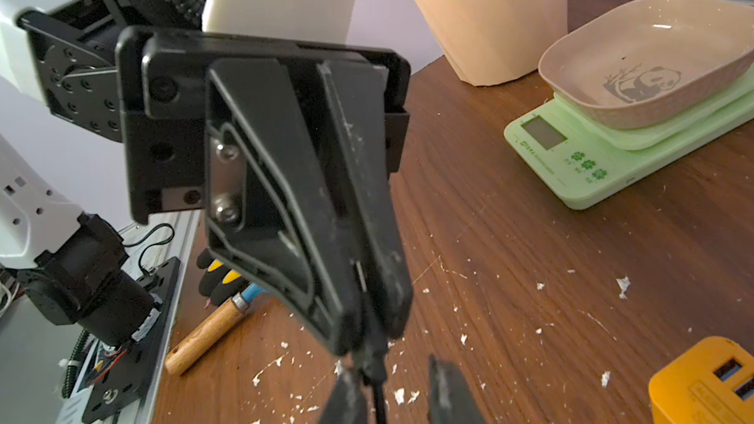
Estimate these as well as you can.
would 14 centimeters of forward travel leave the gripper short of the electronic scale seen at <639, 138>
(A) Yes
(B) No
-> (A)
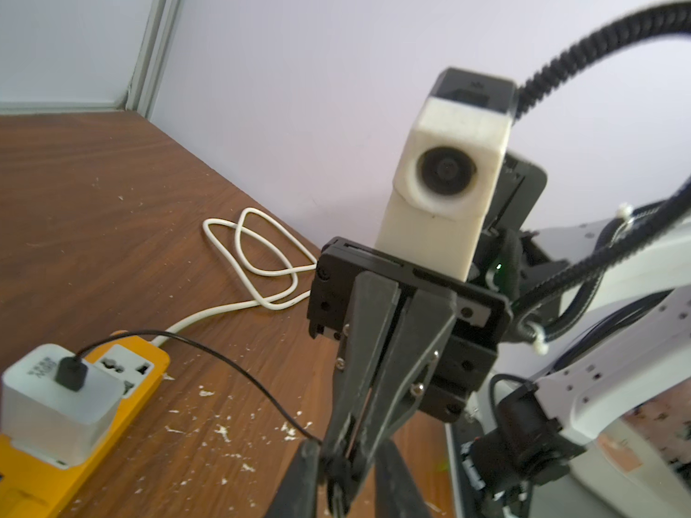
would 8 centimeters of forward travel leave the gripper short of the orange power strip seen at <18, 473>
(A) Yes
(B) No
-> (B)
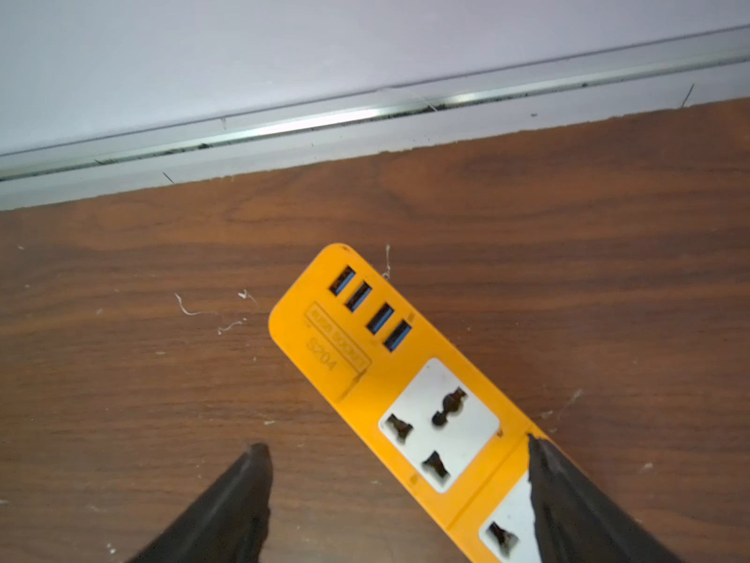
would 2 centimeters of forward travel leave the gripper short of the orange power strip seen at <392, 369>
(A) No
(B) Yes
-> (B)
